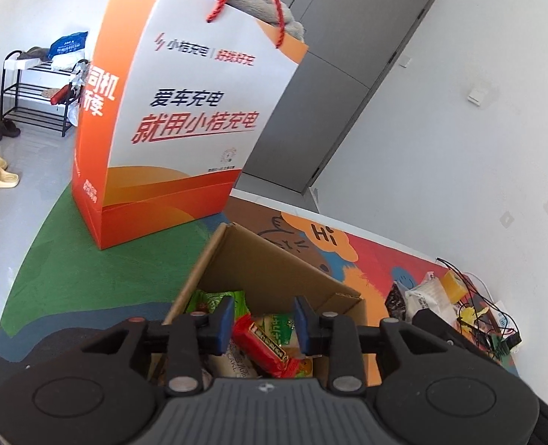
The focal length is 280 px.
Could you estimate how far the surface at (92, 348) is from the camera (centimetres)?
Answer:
7cm or so.
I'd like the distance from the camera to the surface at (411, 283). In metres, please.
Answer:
Roughly 0.55m from the viewpoint.
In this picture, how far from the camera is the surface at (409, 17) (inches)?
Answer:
About 54in from the camera.
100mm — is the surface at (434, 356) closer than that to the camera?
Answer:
Yes.
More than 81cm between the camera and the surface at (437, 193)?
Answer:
Yes.
